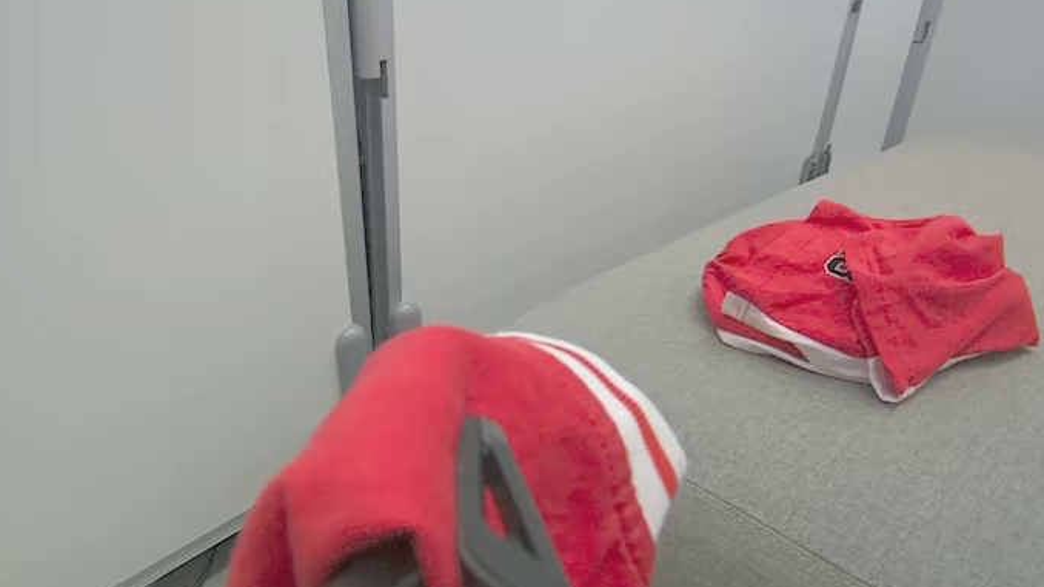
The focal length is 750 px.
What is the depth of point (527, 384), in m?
0.106
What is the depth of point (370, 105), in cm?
71.7
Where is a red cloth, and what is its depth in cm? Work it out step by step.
Pixel: (872, 299)
Edge pixels: (741, 348), (1002, 243)
Size in the image = sqrt((1002 - 741)^2 + (348 - 243)^2) = 281 px
Physical size: about 17.9 cm
Depth = focal length * physical size / size in the image = 750 * 17.9 / 281 = 47.8 cm
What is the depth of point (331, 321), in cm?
79.3
